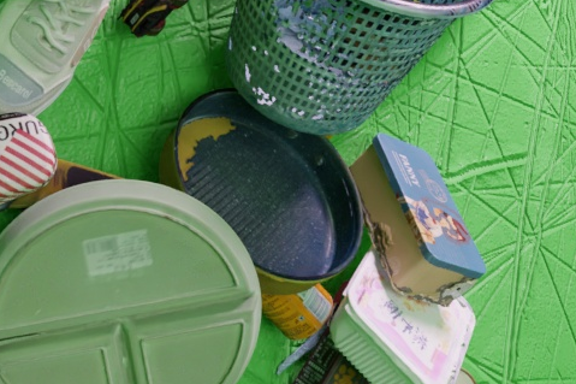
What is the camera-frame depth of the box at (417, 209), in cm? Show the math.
Opposite edges: (371, 142), (449, 302)
True span parallel to the image plane ≈ 17.7 cm
Apparent span = √((449 - 371)² + (302 - 142)²) = 178 px
Focal length ≈ 1100 px
Depth = focal length × true span / apparent span = 1100 × 17.7 / 178 = 109.4 cm
